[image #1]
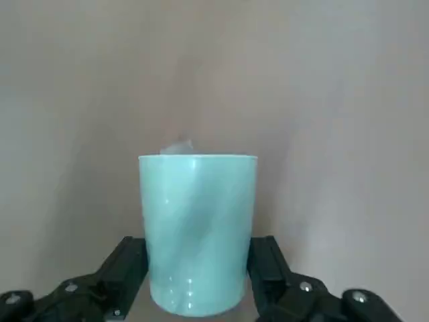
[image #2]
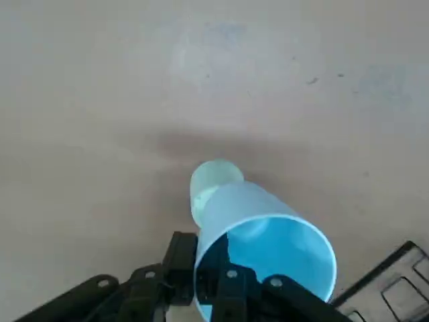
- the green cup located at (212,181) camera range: 28.6 centimetres
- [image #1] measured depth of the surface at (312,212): 20.3 centimetres
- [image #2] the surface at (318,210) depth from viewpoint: 36.2 centimetres
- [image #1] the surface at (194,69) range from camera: 24.1 centimetres
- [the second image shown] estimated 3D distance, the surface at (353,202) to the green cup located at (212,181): 21.2 centimetres
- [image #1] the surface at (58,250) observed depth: 22.8 centimetres
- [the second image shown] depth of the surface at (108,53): 31.0 centimetres
